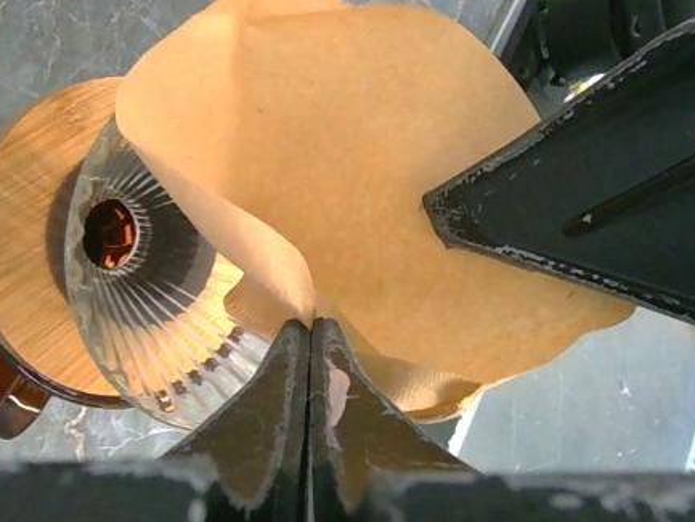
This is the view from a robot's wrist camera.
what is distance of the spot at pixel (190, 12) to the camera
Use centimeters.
33.3

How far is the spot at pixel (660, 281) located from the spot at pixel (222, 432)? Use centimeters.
9.9

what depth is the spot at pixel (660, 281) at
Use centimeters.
14.4

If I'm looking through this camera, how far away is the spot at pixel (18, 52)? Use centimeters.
27.9

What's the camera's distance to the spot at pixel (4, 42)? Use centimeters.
27.6

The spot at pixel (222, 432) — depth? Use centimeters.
8.6

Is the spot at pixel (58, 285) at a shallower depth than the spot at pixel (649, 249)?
no

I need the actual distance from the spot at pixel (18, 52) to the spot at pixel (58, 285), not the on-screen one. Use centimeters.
13.3

